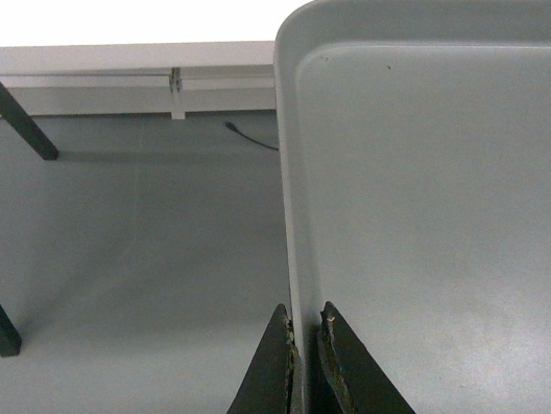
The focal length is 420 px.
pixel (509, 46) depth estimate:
16.6 cm
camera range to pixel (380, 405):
6.7 cm
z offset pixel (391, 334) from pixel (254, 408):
3.9 cm
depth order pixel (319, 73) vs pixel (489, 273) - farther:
pixel (319, 73)
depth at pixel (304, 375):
8.6 cm
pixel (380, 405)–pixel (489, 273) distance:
6.4 cm
